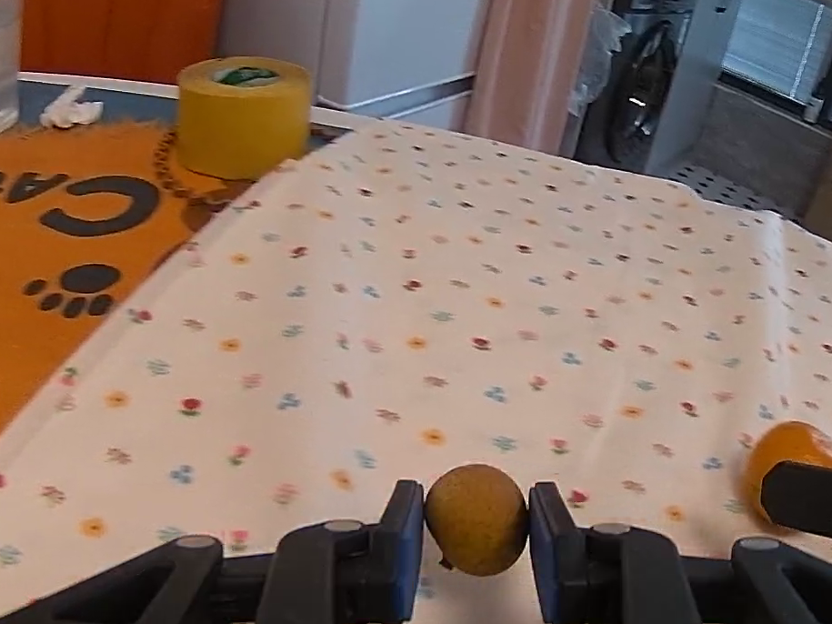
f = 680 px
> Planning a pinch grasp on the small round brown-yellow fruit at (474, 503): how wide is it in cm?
Somewhere near 2.0 centimetres.
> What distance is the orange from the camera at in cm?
About 21.4 centimetres.
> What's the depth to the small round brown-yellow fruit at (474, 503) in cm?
13.4 centimetres.
